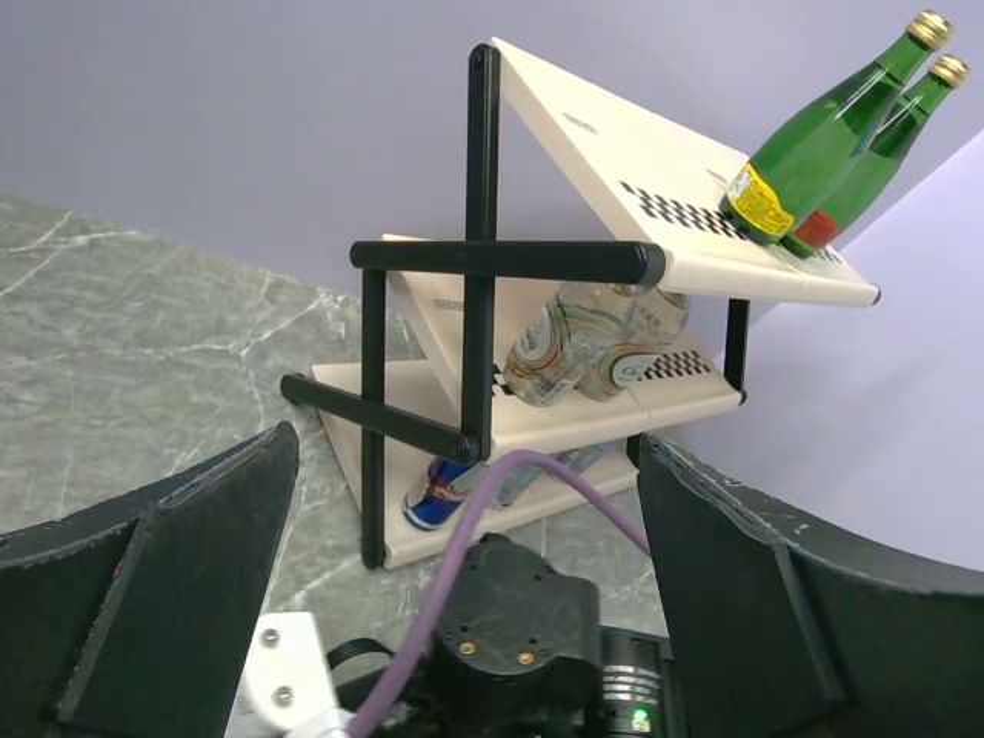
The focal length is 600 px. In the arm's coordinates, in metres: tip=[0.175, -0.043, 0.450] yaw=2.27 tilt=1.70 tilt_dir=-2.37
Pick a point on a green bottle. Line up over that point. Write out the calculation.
Green bottle: pixel (804, 160)
Where the gripper would land: below the image
Error right in the image ≈ 0.248 m
Error up in the image ≈ 0.357 m
Image right, in the arm's axes = (cos(yaw), sin(yaw)) = (cos(2.27), sin(2.27)) = (-0.644, 0.765)
Image up, in the arm's axes = (-sin(yaw), cos(yaw)) = (-0.765, -0.644)
Move = error right * image right + error up * image up = 0.248 * (-0.644, 0.765) + 0.357 * (-0.765, -0.644) = (-0.433, -0.040) m
New position = tip + move = (0.175, -0.043) + (-0.433, -0.040) = (-0.258, -0.083) m
Length of the move = sqrt((-0.433)^2 + (-0.040)^2) = 0.435 m
Already lined up (within 0.02 m)? 0.435 >= 0.02, so no
